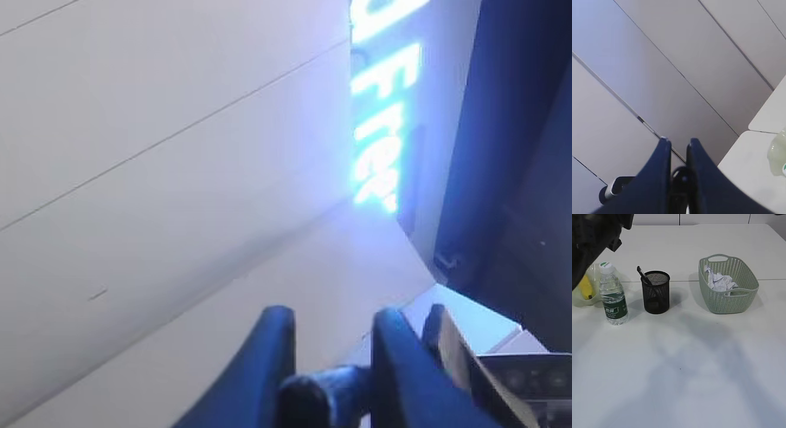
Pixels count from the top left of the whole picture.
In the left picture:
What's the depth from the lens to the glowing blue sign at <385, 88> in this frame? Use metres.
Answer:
approx. 1.471 metres
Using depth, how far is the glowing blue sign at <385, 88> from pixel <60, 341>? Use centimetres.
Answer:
approx. 112.3 centimetres
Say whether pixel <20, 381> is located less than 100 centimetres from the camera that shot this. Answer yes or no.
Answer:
no
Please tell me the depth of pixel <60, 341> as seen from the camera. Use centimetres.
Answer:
approx. 166.9 centimetres
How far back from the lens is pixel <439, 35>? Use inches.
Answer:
approx. 56.2 inches
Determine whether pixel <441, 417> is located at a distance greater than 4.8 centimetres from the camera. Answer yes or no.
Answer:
yes
